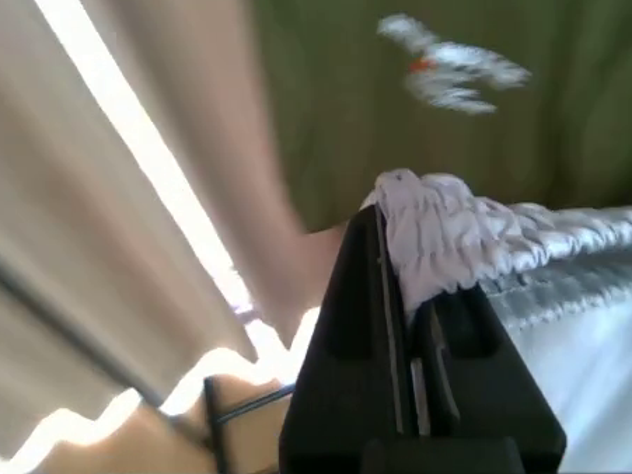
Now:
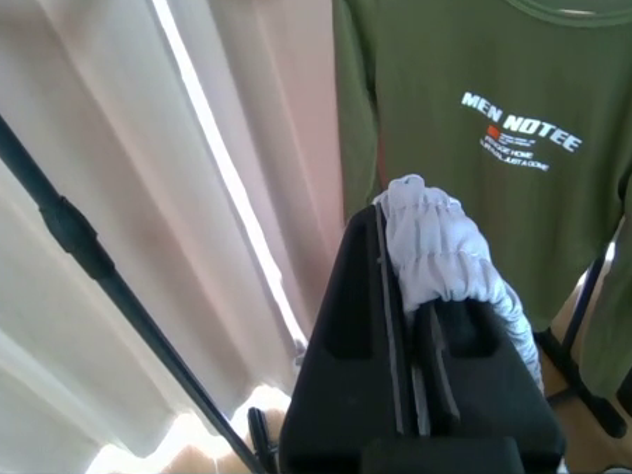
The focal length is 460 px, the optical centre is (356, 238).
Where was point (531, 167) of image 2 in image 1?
[467, 110]
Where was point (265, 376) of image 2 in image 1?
[213, 342]
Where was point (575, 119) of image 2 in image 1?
[512, 48]
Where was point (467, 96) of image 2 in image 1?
[386, 22]
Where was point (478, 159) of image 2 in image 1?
[411, 101]
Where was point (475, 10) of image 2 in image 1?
out of view
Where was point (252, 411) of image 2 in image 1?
[203, 377]
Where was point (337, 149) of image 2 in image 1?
[263, 91]
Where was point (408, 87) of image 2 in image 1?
[325, 11]
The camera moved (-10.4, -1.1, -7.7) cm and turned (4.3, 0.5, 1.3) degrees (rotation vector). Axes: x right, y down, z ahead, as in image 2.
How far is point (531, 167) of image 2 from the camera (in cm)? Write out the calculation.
Same point in image 1: (467, 110)
Lens distortion: small
Corrected for the turn = (467, 110) rotated by (-4.3, -0.5, -1.3) degrees = (458, 144)
Parallax in x = 458 - 531 = -73 px
Pixels from centre = 458 - 356 = 102 px
Depth = (focal length * move right - pixels from centre * move ahead) / parallax = (460 * (-10.4) - 102 * (-7.7)) / (-73) = (-4784 - (-785.4)) / (-73) = -3998.6 / (-73) = 54.8 cm
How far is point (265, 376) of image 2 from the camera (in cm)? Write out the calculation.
Same point in image 1: (213, 342)
Lens distortion: small
Corrected for the turn = (213, 342) rotated by (-4.3, -0.5, -1.3) degrees = (208, 383)
Parallax in x = 208 - 265 = -57 px
Pixels from centre = 208 - 356 = -148 px
Depth = (focal length * move right - pixels from centre * move ahead) / parallax = (460 * (-10.4) - (-148) * (-7.7)) / (-57) = (-4784 - 1139.6) / (-57) = -5923.6 / (-57) = 103.9 cm
